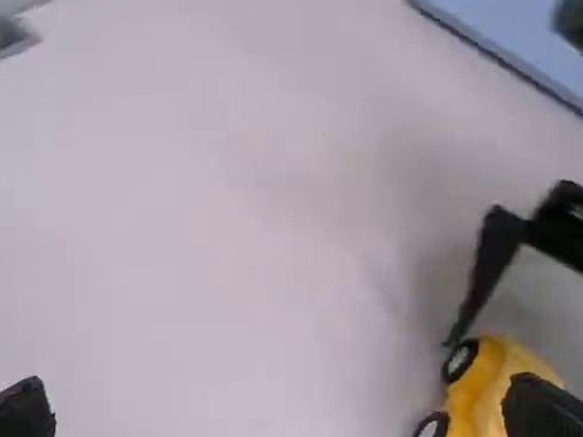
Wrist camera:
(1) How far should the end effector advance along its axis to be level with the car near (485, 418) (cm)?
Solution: Approx. 8.5 cm
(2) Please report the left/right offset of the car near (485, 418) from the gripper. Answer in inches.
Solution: Right 3.8 in
